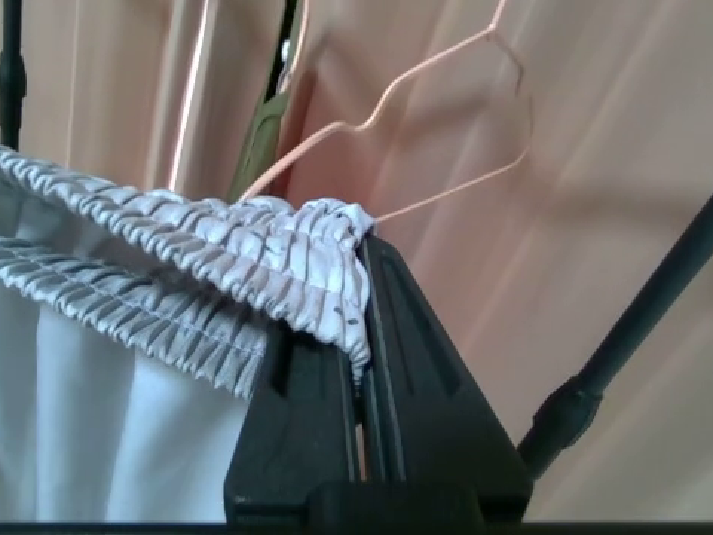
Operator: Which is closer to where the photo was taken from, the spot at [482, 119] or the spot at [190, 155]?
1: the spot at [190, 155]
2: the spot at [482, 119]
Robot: 2
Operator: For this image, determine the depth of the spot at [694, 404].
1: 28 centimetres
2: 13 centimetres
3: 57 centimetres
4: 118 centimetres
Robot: 3
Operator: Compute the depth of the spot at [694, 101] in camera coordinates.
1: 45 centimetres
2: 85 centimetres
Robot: 1
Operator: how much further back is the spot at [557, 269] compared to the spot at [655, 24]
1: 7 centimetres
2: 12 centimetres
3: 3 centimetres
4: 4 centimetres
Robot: 2
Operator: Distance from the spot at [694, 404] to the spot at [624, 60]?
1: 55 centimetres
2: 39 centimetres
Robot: 2
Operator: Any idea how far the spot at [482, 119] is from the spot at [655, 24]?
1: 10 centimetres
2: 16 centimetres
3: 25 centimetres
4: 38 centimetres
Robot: 2
